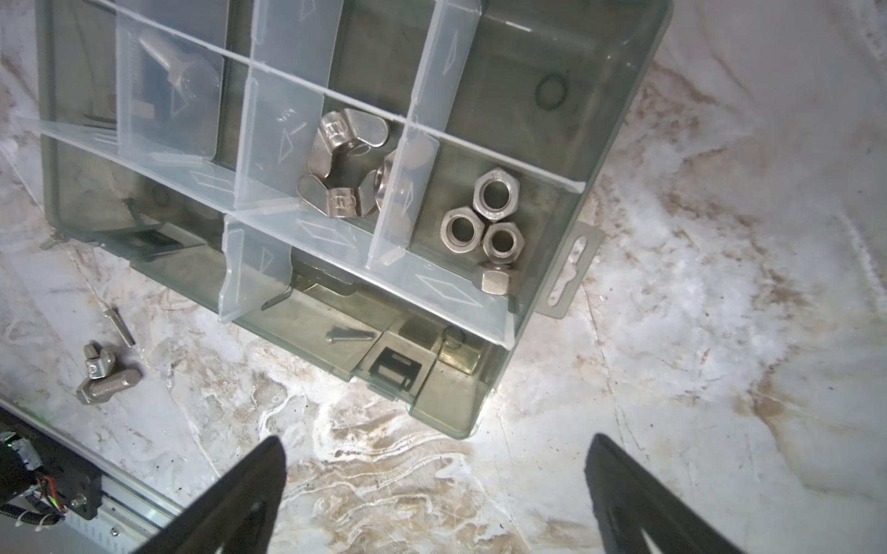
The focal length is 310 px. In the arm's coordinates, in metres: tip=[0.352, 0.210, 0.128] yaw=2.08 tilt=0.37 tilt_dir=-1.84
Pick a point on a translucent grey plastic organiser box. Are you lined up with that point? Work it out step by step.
Translucent grey plastic organiser box: pixel (164, 141)
Going straight down, the gripper lands at: (480, 323)
Gap right in the picture: about -0.178 m
Gap up in the picture: about 0.103 m
Picture right, in the arm's axes = (cos(yaw), sin(yaw)) = (cos(2.08), sin(2.08)) = (-0.487, 0.873)
Picture up, in the arm's axes = (-sin(yaw), cos(yaw)) = (-0.873, -0.487)
Move = gap right * picture right + gap up * picture up = -0.178 * (-0.487, 0.873) + 0.103 * (-0.873, -0.487) = (-0.003, -0.206) m
Target = tip + move = (0.352, 0.210) + (-0.003, -0.206) = (0.349, 0.004) m
Distance to move = sqrt((-0.003)^2 + (-0.206)^2) = 0.206 m
Lined up (within 0.02 m)? 0.206 >= 0.02, so no
